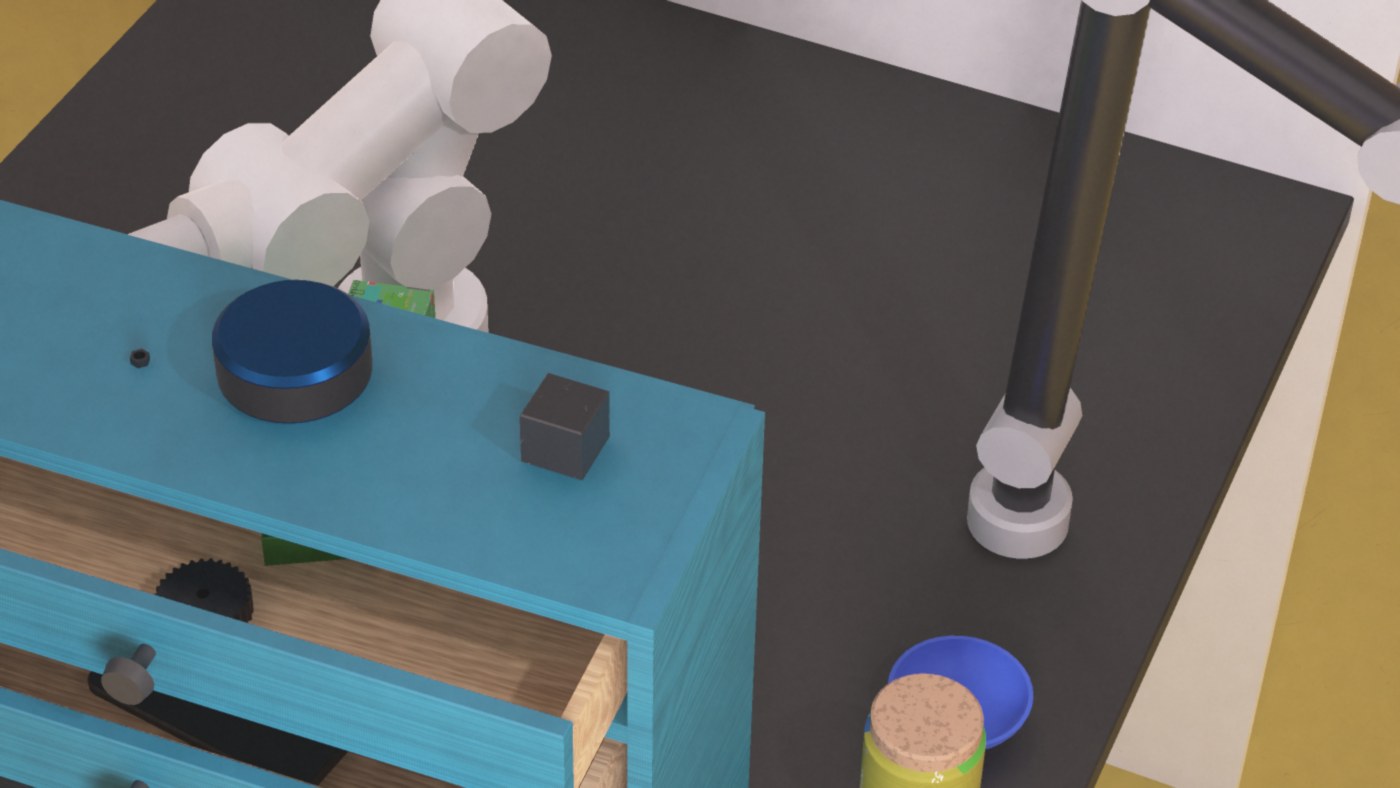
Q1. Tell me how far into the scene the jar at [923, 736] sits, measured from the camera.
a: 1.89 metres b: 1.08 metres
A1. a

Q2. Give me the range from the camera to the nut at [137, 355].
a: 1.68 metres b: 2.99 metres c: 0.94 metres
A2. a

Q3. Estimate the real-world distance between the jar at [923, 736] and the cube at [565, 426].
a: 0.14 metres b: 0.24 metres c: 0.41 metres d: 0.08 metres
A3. c

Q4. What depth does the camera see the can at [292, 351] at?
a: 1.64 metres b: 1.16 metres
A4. a

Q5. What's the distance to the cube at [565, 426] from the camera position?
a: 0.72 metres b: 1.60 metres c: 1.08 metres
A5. b

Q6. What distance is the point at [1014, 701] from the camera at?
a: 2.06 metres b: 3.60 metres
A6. a

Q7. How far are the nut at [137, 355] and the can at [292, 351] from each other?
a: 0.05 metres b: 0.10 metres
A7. b

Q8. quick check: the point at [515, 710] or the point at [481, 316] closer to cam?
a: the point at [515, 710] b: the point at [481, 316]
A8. a

